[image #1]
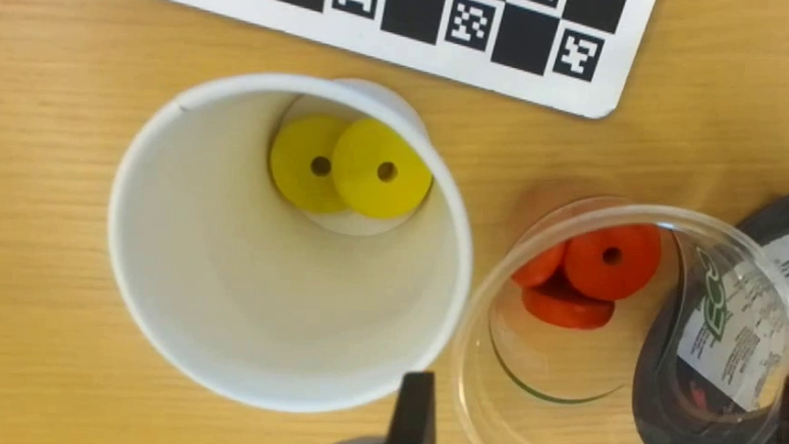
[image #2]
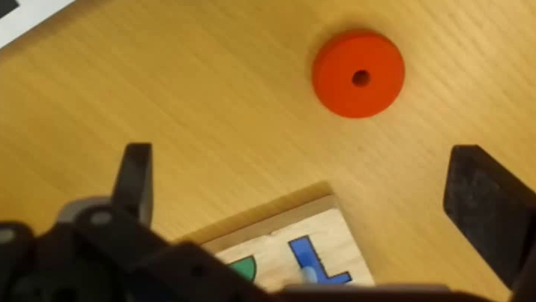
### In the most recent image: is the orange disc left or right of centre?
Right.

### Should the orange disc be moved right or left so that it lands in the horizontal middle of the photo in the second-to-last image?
Left.

